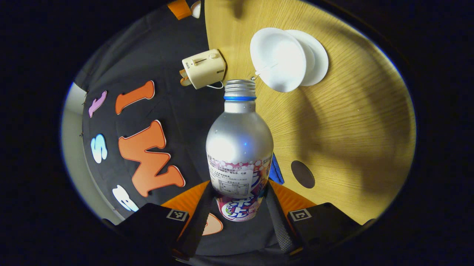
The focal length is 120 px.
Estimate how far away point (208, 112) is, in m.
0.52
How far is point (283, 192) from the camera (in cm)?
10.2
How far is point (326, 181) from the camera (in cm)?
16.0
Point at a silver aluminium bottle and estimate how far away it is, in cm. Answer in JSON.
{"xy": [239, 142], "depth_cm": 8.2}
